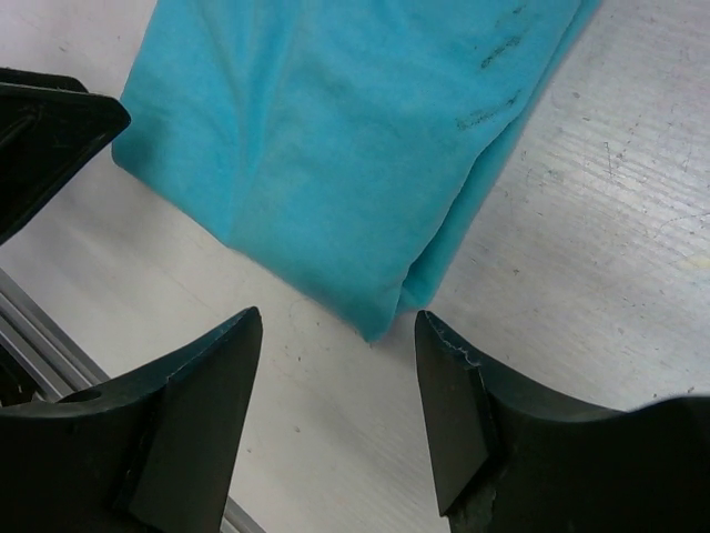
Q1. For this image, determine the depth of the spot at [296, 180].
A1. approximately 183 millimetres

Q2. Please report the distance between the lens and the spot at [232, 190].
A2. approximately 215 millimetres

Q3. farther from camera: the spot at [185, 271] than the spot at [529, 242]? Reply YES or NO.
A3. YES

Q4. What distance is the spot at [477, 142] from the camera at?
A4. approximately 146 millimetres

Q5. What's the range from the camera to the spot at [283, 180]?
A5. approximately 188 millimetres

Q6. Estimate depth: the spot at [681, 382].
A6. approximately 151 millimetres

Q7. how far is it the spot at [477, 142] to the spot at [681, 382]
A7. approximately 111 millimetres

